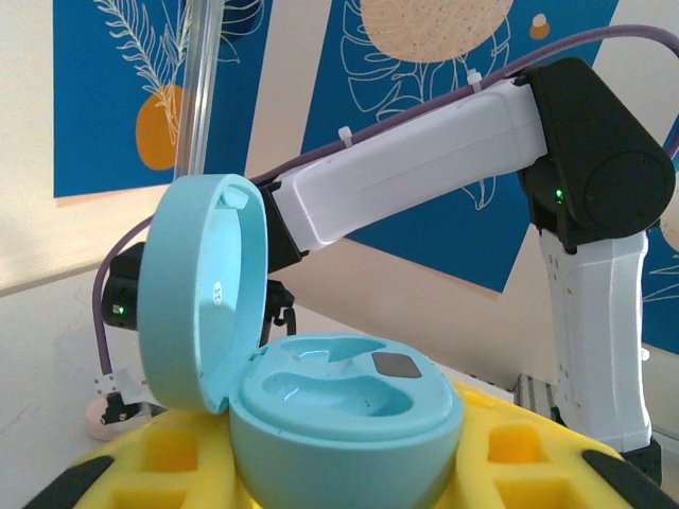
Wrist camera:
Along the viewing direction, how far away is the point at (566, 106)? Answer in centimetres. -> 24.5cm.
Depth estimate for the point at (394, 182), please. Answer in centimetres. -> 27.9cm.
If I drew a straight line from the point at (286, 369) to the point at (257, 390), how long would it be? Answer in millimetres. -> 11mm.
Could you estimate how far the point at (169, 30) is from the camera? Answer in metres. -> 0.720m.
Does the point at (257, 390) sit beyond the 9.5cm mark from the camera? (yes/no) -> No.
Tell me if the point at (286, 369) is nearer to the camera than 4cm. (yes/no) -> No.
